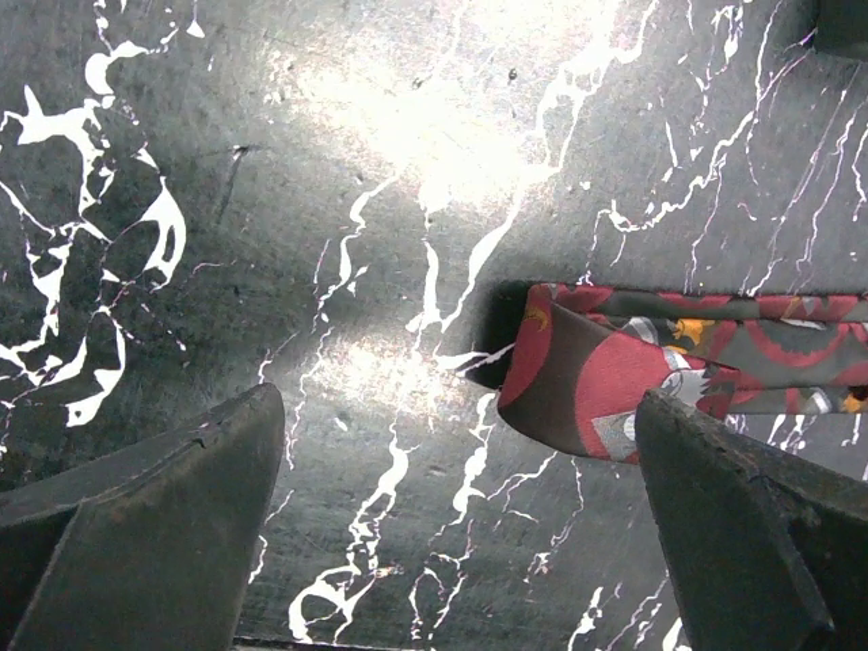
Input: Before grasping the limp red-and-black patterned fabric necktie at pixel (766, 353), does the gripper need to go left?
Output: no
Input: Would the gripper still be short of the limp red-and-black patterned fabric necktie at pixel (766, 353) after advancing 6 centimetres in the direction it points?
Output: yes
